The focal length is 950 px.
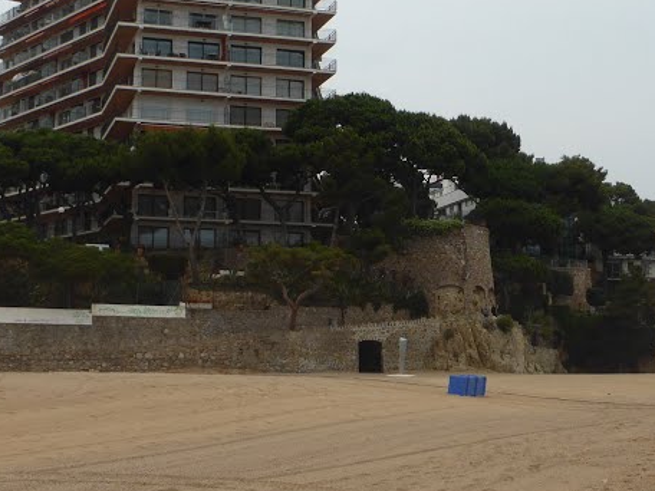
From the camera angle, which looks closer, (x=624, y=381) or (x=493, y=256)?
(x=624, y=381)

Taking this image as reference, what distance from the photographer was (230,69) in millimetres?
70031

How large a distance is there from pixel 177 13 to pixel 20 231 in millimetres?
32697

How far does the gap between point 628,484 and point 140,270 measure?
3992cm

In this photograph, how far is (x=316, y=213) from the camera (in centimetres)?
6489

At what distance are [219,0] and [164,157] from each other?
22.9 metres

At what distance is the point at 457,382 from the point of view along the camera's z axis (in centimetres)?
2720

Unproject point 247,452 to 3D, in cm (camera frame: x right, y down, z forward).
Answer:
(-108, 283, 1312)

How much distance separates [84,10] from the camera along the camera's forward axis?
76.6m

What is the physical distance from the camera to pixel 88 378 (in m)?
26.5

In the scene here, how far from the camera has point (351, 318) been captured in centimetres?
4774

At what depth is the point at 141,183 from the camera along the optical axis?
57613 mm

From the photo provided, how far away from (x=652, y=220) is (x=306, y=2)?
107ft

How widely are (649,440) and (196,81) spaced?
58448 mm

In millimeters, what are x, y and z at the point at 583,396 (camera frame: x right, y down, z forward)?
(7448, 4385, 27317)

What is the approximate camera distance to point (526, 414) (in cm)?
2000

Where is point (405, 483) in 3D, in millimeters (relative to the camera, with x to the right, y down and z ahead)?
(874, 2631, 10573)

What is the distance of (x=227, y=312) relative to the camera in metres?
43.9

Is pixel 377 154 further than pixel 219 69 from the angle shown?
No

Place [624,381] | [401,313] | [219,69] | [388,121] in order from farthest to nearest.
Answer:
[219,69] → [388,121] → [401,313] → [624,381]

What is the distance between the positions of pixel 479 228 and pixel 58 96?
40.3 meters

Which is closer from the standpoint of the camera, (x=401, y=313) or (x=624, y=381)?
(x=624, y=381)

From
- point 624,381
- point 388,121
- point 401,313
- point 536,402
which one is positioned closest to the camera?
point 536,402
